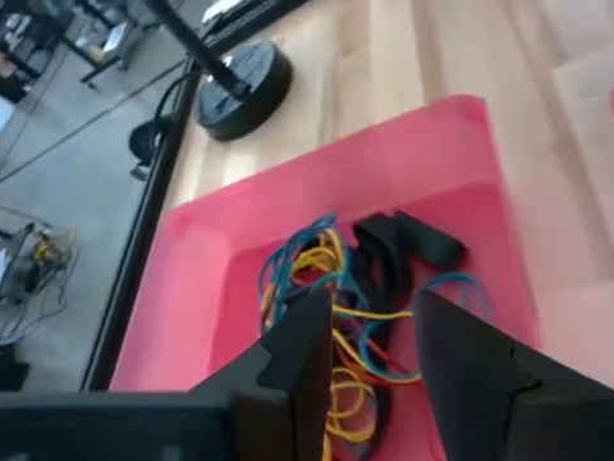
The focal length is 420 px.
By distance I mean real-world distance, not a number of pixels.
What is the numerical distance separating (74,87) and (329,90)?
193.34 inches

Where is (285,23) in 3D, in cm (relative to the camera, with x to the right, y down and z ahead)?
(-2.6, -26.1, 52.7)

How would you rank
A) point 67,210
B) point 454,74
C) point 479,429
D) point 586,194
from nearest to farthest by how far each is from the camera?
point 479,429 < point 586,194 < point 454,74 < point 67,210

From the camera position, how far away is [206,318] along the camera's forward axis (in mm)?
339

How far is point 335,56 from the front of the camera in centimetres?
42.6

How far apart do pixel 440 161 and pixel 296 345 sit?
206 mm

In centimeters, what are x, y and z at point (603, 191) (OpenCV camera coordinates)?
(16.0, -2.1, 21.1)

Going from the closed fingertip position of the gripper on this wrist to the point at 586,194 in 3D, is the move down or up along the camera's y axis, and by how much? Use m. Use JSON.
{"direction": "up", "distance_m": 0.040}

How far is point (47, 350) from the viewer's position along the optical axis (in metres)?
2.279

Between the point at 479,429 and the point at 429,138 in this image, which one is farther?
the point at 429,138

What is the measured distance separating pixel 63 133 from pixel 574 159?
14.714 feet

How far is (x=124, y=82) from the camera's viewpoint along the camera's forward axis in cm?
365.0

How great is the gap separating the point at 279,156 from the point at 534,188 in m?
0.234

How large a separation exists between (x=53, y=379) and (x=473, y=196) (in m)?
2.425

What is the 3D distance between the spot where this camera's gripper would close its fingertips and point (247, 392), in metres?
0.057

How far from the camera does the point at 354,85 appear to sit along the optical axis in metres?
0.385

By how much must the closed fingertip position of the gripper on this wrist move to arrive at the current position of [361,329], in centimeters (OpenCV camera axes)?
(1.2, 3.4, 11.4)

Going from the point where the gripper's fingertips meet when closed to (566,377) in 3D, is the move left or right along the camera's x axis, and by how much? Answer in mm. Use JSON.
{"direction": "right", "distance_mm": 21}

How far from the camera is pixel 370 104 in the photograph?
35.9 centimetres

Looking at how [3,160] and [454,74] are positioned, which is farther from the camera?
[3,160]

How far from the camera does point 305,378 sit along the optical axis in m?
0.064

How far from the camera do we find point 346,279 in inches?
9.28

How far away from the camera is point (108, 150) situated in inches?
123.51

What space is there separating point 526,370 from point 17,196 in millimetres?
4531

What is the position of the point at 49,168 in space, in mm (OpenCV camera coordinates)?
(-2190, -529, 3675)

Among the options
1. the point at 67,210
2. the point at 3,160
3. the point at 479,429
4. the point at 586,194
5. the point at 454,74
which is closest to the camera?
the point at 479,429

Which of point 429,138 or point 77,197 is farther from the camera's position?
point 77,197
